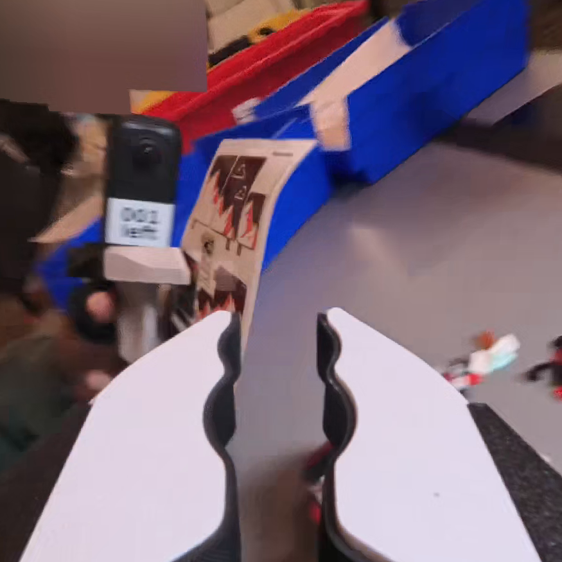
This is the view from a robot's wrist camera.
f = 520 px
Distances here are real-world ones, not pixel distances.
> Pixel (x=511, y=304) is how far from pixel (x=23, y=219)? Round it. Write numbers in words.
Forty-nine inches
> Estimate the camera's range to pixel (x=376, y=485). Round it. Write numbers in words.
Three inches
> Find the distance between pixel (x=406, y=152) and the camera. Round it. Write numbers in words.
Twenty-four inches
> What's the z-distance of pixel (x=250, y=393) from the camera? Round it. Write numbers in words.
Fifteen inches
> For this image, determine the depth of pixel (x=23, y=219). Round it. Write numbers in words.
Fifty-one inches
